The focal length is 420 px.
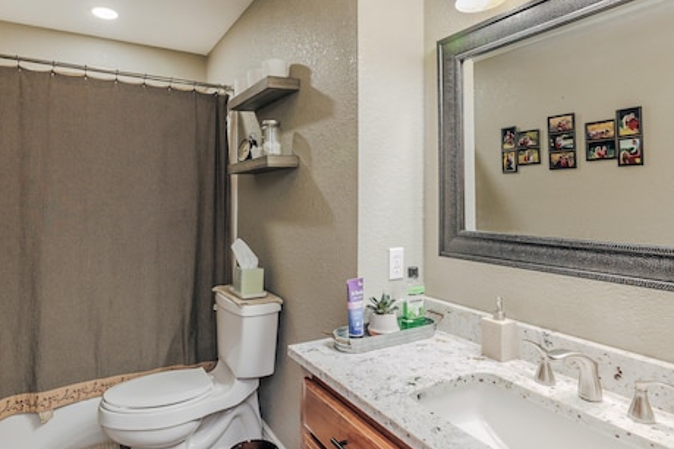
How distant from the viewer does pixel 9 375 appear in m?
2.02

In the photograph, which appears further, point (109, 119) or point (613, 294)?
point (109, 119)

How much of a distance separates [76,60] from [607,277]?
10.6 ft

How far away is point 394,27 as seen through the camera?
156cm

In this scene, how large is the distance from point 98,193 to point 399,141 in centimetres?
165

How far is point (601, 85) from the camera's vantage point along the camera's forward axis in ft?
3.70

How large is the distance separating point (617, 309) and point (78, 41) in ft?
10.9

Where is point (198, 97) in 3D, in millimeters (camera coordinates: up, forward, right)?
(767, 2443, -834)

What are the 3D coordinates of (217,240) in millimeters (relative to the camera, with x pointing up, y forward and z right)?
(-93, 2520, -726)

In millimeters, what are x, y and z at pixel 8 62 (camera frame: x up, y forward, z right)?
(976, 2350, -1976)

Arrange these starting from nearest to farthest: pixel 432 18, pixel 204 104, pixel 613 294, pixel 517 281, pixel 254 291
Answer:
1. pixel 613 294
2. pixel 517 281
3. pixel 432 18
4. pixel 254 291
5. pixel 204 104

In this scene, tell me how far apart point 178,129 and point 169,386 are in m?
1.39

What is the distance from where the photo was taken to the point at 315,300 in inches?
69.3

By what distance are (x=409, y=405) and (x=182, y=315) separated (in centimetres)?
179

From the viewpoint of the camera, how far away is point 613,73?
110 cm

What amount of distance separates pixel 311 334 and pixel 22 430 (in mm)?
1587

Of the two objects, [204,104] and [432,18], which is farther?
[204,104]

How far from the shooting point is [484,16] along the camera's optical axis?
1417mm

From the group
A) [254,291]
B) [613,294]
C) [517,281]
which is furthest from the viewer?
[254,291]

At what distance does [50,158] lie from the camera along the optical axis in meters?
2.08

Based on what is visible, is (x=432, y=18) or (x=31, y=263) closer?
(x=432, y=18)

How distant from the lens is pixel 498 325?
4.12 feet

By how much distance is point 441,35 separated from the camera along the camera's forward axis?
61.3 inches
